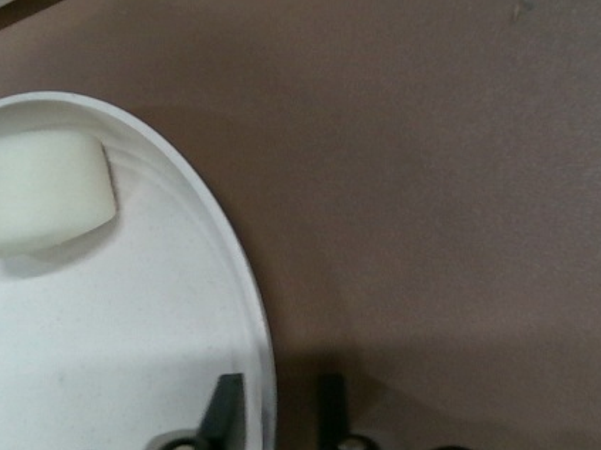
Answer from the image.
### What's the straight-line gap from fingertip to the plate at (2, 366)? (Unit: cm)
11.4

